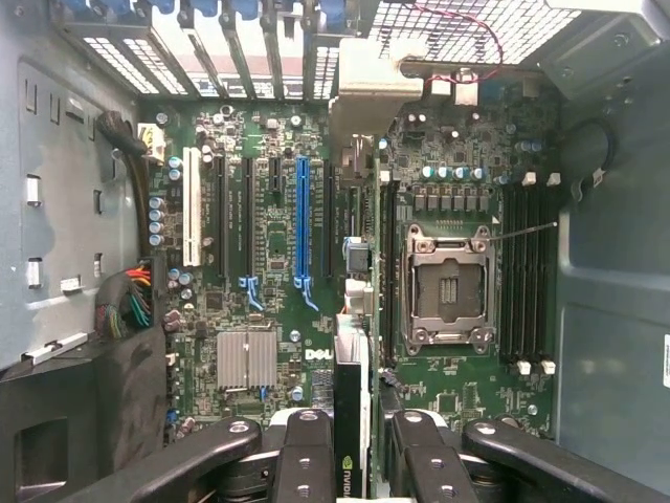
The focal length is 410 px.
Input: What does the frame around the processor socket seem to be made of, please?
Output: It seems to be made of silver-coloured metal.
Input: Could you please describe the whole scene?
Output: The photo looks into an open computer case with a green motherboard, several expansion slots and a processor socket with a metal frame. A card stands edge-on near the middle, and a bundle of colourful wires is at the left. Dark gripper fingers reach in from the bottom edge.
Input: What is the depth value of the processor socket at 450,287? Report lengths in mm. A rough figure will do. Digits only.
Output: 325
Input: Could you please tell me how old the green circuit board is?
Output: I'm sorry, but the board's age can't be determined from this photo.
